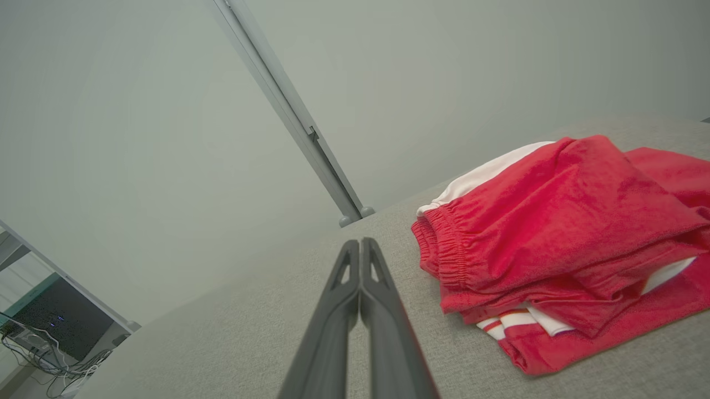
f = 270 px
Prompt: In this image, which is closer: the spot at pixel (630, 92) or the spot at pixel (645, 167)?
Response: The spot at pixel (645, 167).

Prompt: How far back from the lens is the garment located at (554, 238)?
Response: 16.5 cm.

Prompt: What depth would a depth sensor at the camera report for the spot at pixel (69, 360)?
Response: 145.5 cm.

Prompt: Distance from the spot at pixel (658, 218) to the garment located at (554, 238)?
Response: 5.0 cm.

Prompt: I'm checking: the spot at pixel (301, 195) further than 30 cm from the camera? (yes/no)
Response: Yes.

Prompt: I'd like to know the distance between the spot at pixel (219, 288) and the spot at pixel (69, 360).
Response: 177.3 cm.

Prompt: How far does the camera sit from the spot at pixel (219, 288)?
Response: 52.2 cm.

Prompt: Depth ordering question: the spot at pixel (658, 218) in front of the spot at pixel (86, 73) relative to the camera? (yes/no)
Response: Yes.

